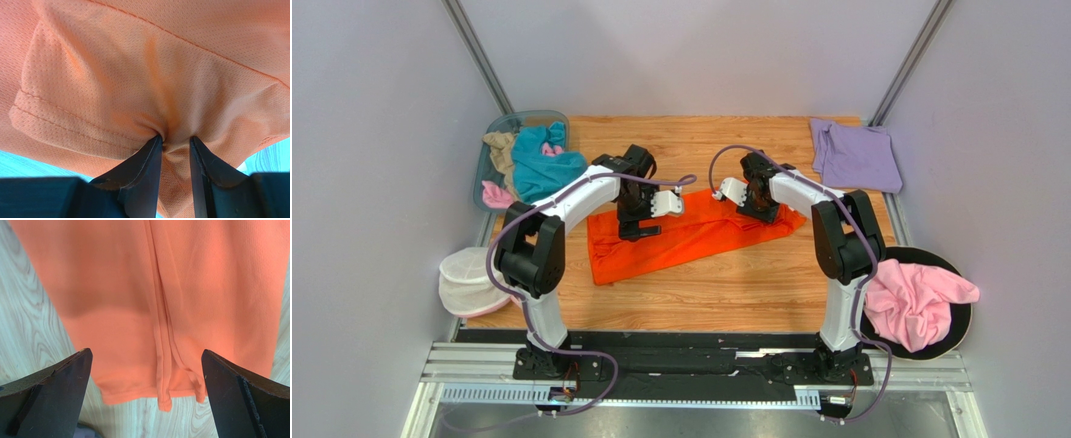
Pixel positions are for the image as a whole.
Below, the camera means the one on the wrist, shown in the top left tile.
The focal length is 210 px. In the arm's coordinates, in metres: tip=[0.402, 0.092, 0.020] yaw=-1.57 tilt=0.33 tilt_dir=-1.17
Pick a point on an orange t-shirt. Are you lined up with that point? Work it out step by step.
Orange t-shirt: at (175, 72)
Spot straight below the gripper: (174, 139)
Gap right in the picture ≈ 0.005 m
Gap up in the picture ≈ 0.046 m
Picture right, in the arm's axes = (cos(yaw), sin(yaw)) = (cos(-1.57), sin(-1.57)) = (0.001, -1.000)
Picture up, in the arm's axes = (-sin(yaw), cos(yaw)) = (1.000, 0.001)
Move = gap right × picture right + gap up × picture up = 0.005 × (0.001, -1.000) + 0.046 × (1.000, 0.001) = (0.046, -0.005) m
Goal = tip + move = (0.402, 0.092) + (0.046, -0.005) = (0.448, 0.087) m
Length of the move = √(0.046² + (-0.005)²) = 0.046 m
Lined up (within 0.02 m)? 0.046 ≥ 0.02, so no
